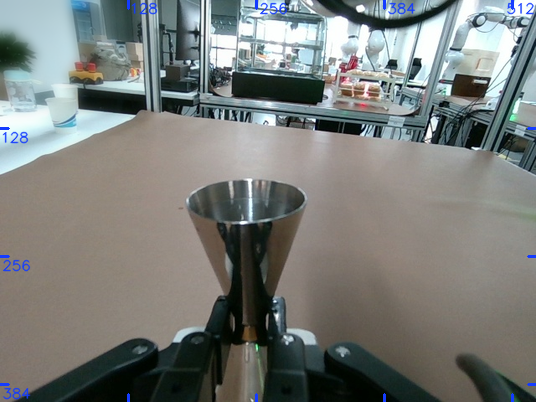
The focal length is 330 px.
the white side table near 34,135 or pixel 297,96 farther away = Pixel 297,96.
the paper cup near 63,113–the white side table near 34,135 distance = 9.8 centimetres.
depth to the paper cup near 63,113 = 85.9 centimetres.
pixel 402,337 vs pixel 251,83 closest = Pixel 402,337.
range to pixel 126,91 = 164.2 centimetres.
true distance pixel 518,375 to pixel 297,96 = 157.8 centimetres.
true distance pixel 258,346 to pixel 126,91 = 178.1 centimetres.
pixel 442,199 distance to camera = 65.0 centimetres.
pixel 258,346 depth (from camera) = 14.7 centimetres.
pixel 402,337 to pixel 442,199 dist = 42.3 centimetres.
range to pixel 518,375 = 28.8 centimetres.
